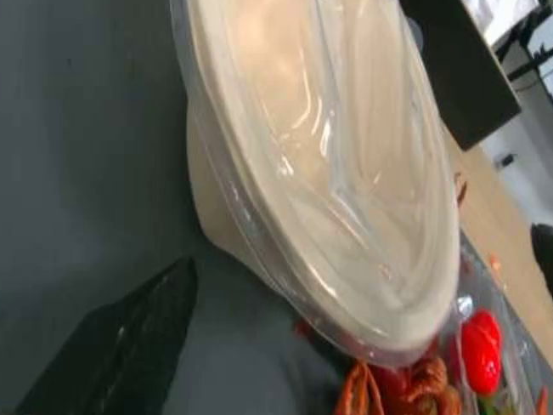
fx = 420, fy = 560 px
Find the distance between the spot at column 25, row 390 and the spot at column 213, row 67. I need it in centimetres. 7.7
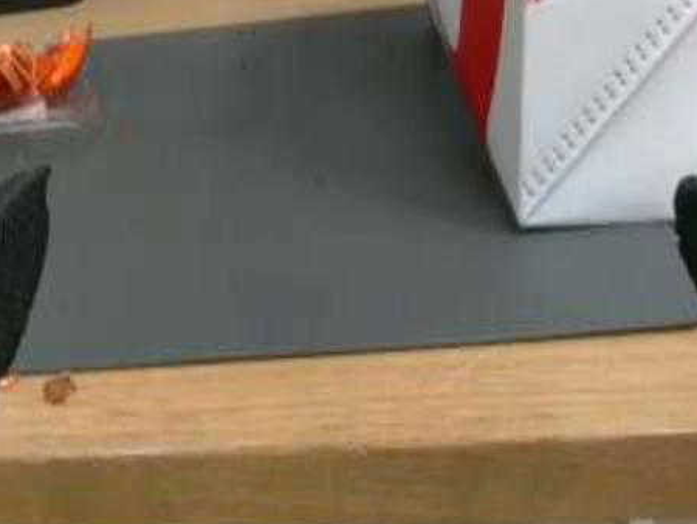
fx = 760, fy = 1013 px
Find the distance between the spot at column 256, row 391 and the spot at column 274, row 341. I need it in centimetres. 2.0
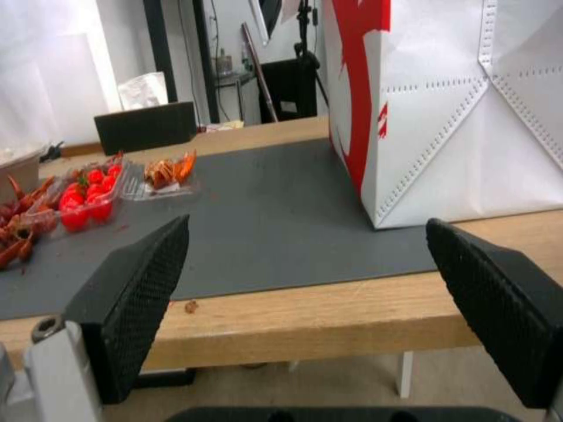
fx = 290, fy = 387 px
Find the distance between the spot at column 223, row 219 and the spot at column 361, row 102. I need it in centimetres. 18.4
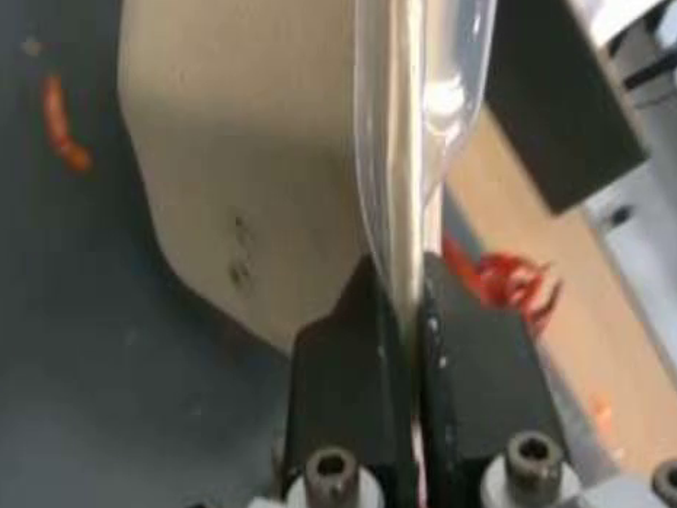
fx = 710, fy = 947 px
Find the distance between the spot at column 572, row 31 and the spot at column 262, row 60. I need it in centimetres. 37.0
